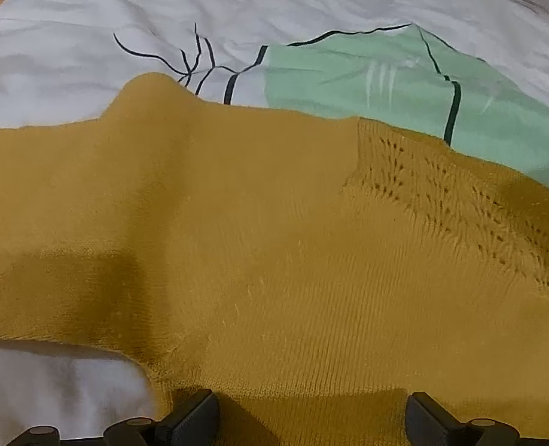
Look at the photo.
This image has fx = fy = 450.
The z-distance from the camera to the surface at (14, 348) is 5.3 inches.
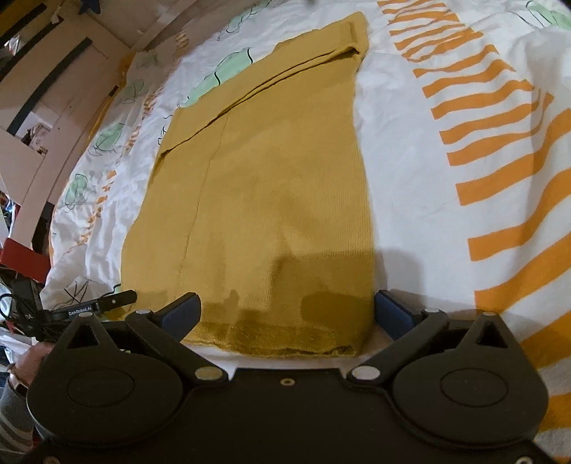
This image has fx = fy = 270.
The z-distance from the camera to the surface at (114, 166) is 27.3 inches.
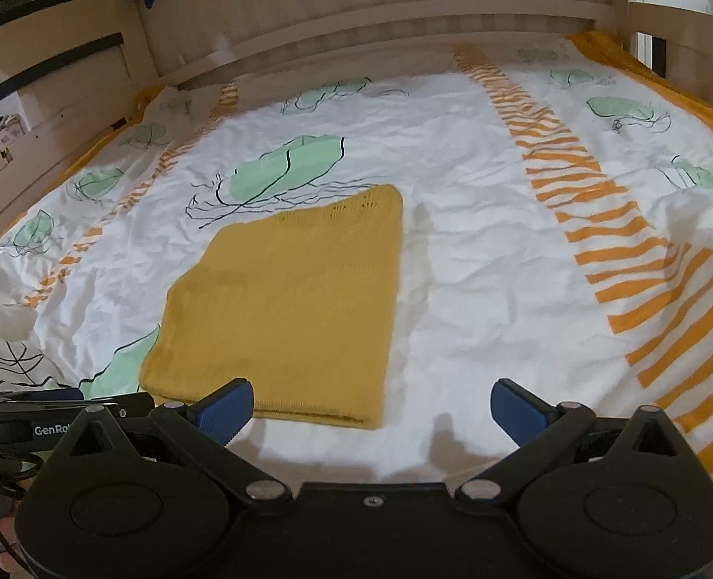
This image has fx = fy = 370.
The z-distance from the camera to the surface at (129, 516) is 1.7 inches.
